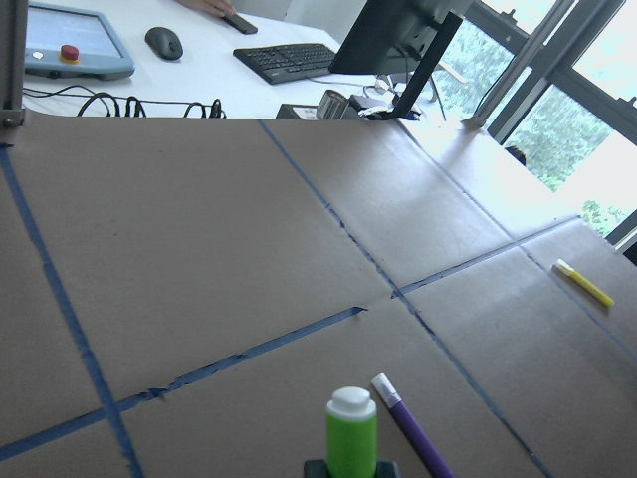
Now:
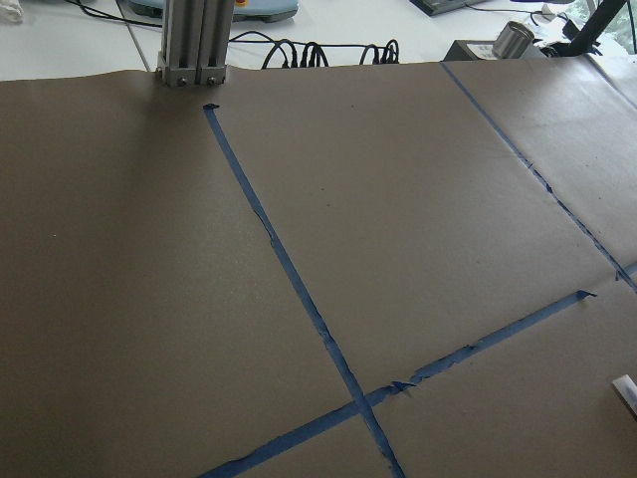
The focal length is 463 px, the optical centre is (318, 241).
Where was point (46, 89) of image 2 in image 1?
out of view
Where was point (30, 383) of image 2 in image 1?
out of view
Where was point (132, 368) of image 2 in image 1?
out of view
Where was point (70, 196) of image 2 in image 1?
out of view
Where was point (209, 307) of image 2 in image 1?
out of view
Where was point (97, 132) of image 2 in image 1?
out of view
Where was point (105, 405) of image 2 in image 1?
out of view
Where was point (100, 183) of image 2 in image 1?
out of view
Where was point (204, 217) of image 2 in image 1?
out of view
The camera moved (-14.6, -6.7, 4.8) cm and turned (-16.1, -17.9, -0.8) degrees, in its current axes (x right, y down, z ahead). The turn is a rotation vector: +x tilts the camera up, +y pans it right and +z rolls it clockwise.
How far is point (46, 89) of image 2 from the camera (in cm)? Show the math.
Same point in image 1: out of view, so can't triangulate
Depth: about 44.6 cm
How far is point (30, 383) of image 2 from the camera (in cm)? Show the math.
Same point in image 1: out of view, so can't triangulate
Depth: about 29.8 cm
